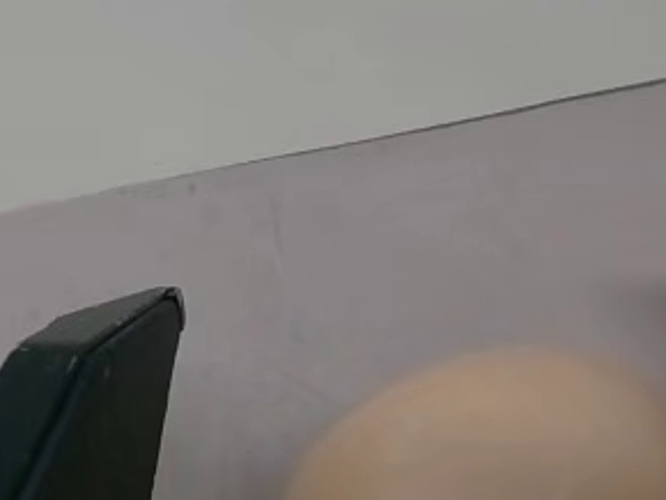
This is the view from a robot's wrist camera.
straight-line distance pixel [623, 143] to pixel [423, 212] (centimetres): 4.0
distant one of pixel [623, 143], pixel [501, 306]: pixel [623, 143]
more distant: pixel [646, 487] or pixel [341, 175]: pixel [341, 175]
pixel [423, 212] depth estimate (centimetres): 15.0
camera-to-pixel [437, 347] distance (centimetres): 13.3
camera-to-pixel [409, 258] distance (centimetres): 14.4
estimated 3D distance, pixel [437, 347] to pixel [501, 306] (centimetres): 1.3
